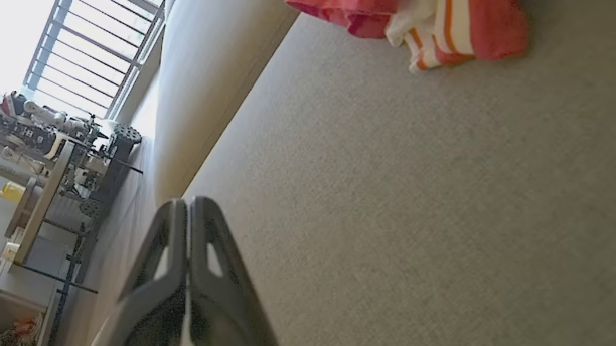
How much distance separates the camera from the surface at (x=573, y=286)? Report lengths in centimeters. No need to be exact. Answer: 16
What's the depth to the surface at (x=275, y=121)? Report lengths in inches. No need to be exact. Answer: 13
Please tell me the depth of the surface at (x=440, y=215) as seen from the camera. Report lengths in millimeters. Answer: 201
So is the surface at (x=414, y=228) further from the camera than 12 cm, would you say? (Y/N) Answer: Y
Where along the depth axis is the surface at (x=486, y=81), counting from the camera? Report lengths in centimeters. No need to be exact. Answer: 20
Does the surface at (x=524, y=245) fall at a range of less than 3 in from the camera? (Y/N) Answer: N
